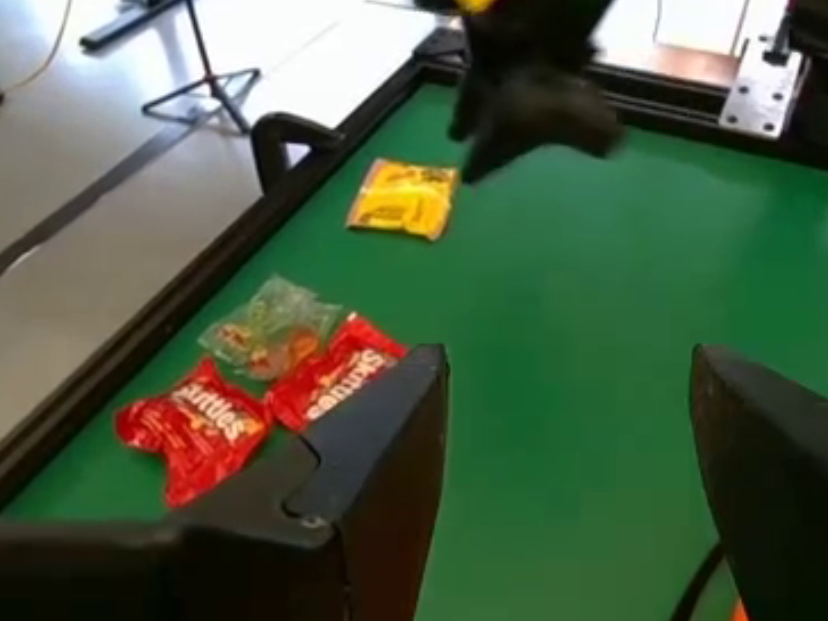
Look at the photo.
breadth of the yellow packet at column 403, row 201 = 0.073 m
